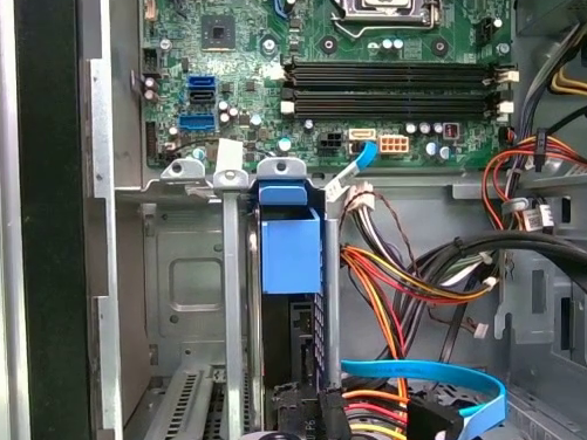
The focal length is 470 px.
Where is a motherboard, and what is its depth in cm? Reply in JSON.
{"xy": [307, 53], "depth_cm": 30.7}
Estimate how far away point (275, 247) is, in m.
0.17
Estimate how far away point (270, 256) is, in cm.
16.6
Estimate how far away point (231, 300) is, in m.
0.17
